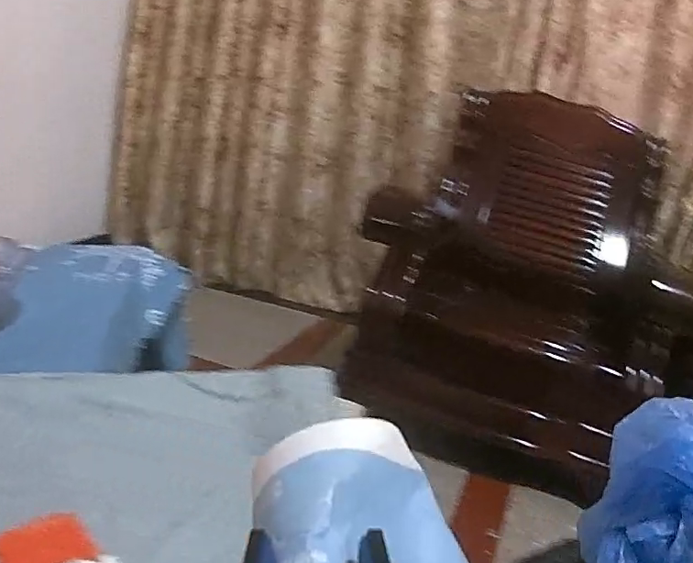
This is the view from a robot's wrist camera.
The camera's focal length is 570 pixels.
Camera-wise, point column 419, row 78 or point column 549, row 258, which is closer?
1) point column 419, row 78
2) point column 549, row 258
2) point column 549, row 258
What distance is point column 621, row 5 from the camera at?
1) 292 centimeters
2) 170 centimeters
2) 170 centimeters
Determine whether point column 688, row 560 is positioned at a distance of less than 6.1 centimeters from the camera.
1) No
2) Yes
1) No
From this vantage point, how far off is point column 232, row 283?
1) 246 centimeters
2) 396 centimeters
1) 246 centimeters
